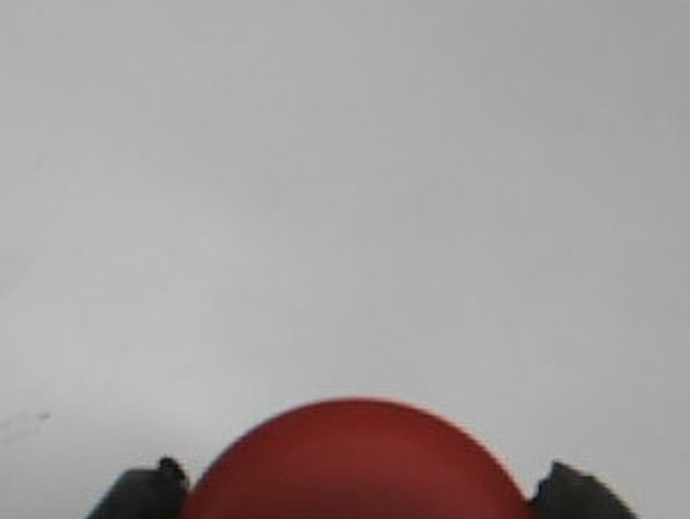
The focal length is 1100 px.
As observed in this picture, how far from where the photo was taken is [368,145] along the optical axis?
24.4 cm

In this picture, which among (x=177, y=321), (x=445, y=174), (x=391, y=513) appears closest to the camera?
(x=391, y=513)

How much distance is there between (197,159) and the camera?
236 millimetres

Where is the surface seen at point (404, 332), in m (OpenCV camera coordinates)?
(0.013, 0.016, 0.233)

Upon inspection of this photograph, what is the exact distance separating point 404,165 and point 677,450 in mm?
85

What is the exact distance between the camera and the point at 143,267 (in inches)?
8.94

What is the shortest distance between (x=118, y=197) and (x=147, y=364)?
1.41 inches

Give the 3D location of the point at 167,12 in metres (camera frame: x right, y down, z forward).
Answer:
(-0.039, -0.054, 0.244)

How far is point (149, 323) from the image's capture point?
0.22m

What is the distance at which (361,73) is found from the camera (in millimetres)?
249

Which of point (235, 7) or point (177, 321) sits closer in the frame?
point (177, 321)

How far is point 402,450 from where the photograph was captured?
10.9 cm

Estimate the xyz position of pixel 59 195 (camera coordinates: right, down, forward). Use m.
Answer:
(-0.058, -0.013, 0.228)

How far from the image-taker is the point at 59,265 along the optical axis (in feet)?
0.73

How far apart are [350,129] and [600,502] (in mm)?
147

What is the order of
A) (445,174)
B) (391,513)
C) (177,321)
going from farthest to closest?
(445,174) > (177,321) > (391,513)

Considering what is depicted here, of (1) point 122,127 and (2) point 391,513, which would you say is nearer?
(2) point 391,513

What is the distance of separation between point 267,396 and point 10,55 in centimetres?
8.9

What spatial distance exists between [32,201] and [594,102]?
0.418 ft

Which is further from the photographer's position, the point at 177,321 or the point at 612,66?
the point at 612,66

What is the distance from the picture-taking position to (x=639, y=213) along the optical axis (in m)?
0.25

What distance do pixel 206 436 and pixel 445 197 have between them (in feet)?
0.24

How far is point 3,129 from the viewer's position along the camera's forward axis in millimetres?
230
